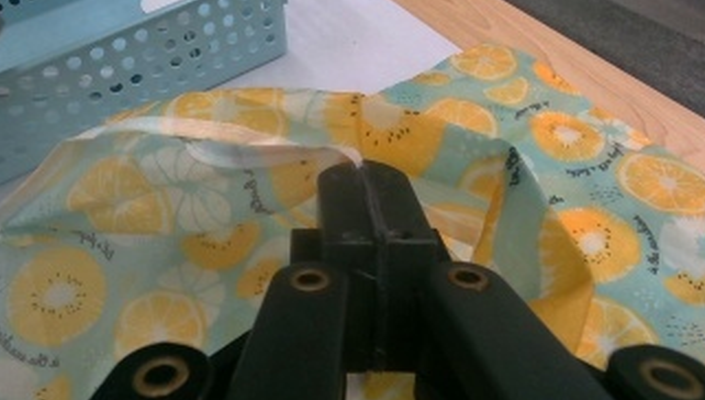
I'd like the distance from the camera to the point at 251,27. Tell me briefly.
I'd estimate 33.9 centimetres.

Give the depth of the point at 18,102 relative to the camera. Tell me briefly.
I'd estimate 27.2 centimetres.

Report the point-to-point distance between the point at 695,78 and the point at 504,53. Tell me briefly.
They're about 116.7 centimetres apart.

Does the point at 398,49 lie beyond 89 centimetres of the camera? Yes or no?
No.

How far apart are the point at 18,102 and the point at 624,23 in real space, point to point? Tell me briefly.
I'd say 152.7 centimetres.

